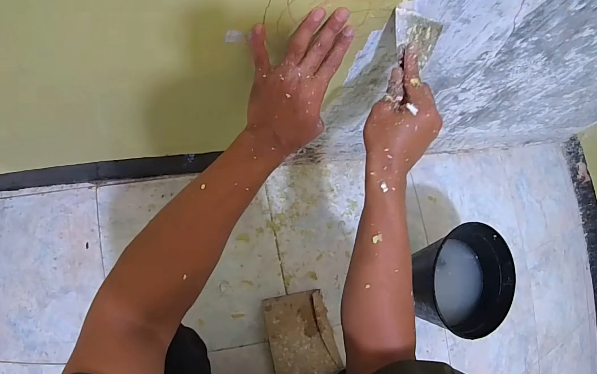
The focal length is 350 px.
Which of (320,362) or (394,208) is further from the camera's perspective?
(320,362)

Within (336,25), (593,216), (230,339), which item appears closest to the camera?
(336,25)

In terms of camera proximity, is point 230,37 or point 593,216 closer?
point 230,37

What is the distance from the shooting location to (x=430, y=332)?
798mm

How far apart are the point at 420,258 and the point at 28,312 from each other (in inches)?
34.33

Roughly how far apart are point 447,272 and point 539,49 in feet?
1.62

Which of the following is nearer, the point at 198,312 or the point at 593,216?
the point at 198,312

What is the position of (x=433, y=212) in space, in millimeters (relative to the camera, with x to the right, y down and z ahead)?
(362, 70, 882)

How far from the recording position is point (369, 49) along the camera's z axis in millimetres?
415

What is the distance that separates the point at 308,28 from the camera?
33.6 cm

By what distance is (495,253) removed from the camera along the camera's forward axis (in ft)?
2.18

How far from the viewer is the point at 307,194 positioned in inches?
32.16

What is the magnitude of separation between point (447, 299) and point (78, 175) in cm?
87.5

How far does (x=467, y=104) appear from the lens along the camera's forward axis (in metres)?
0.64

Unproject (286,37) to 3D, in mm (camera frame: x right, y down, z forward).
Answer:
(-14, -168, 365)

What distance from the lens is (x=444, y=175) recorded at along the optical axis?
3.040 ft

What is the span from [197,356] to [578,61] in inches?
32.50

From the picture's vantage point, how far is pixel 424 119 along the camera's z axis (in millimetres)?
340

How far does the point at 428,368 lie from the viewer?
13.01 inches

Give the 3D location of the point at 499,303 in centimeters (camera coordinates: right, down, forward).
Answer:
(43.7, 25.8, 63.4)

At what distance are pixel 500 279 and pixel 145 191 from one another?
81.2 centimetres

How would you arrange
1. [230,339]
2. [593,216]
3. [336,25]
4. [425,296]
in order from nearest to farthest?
[336,25]
[425,296]
[230,339]
[593,216]

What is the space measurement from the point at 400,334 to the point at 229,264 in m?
0.46
